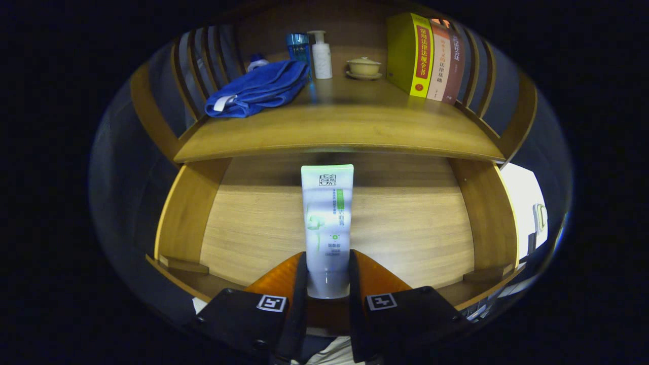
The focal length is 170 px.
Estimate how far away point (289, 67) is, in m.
0.218
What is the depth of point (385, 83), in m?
0.309
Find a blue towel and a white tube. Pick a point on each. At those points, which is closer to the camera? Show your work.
Blue towel: at (258, 89), depth ≈ 19.8 cm
White tube: at (326, 223), depth ≈ 12.1 cm
Compare the depths: 12.1 < 19.8
Answer: white tube
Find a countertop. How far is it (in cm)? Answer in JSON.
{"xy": [345, 126], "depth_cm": 18.5}
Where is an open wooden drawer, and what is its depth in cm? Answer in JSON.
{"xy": [405, 223], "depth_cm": 24.7}
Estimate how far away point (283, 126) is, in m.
0.196
